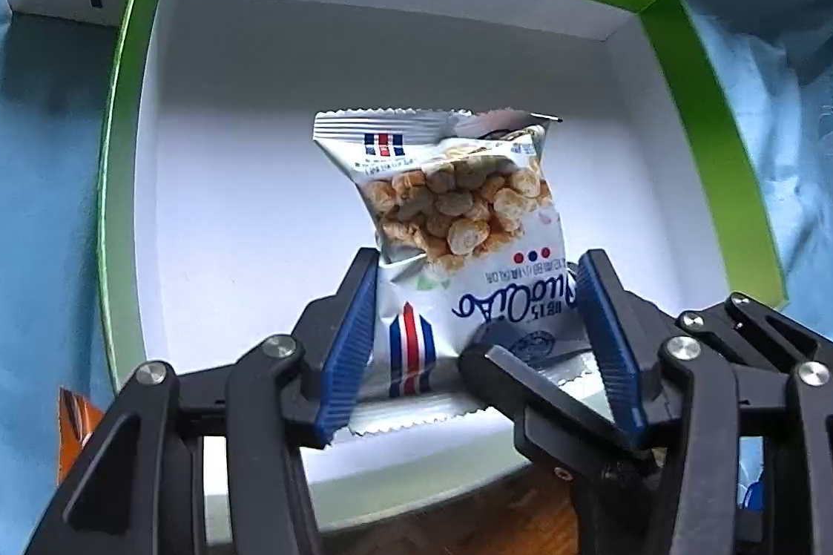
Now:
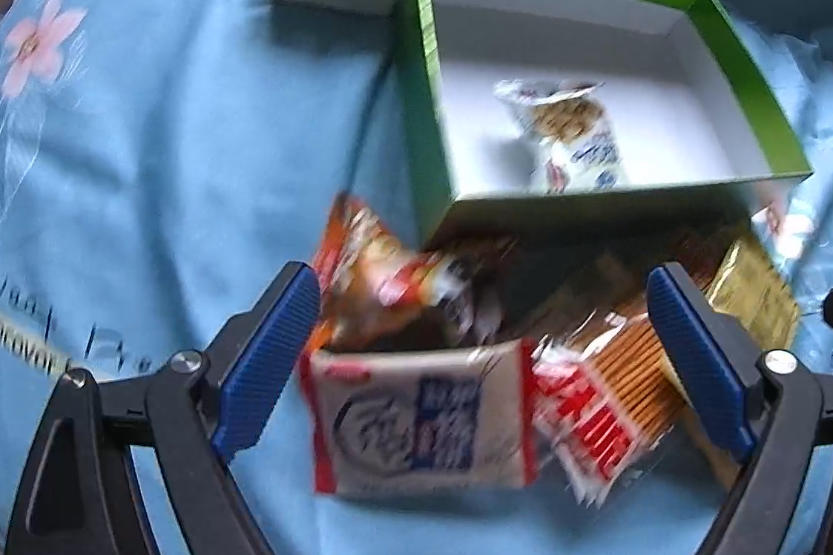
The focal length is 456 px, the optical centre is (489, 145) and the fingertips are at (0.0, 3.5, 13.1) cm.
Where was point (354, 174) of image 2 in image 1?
[90, 343]
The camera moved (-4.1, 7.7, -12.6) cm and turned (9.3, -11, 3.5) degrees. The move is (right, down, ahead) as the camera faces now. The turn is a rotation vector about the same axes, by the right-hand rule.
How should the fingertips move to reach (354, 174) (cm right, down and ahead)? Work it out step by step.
Same point in image 1: (90, 343)
Lens distortion: too large to triangulate
Depth: about 24.1 cm
Right of the camera: about -7.4 cm
Down from the camera: about 1.6 cm
Offset = (right, down, depth) - fingertips = (-7.4, 1.6, 24.1) - (0.0, 3.5, 13.1) = (-7.4, -1.9, 11.0) cm
Would the fingertips close on that exact spot? no
